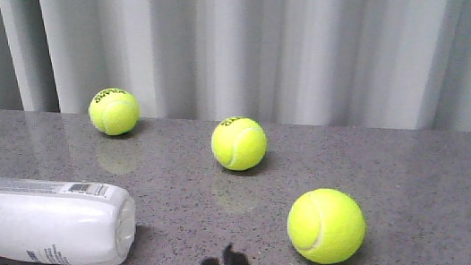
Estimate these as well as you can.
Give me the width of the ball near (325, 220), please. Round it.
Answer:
7 cm
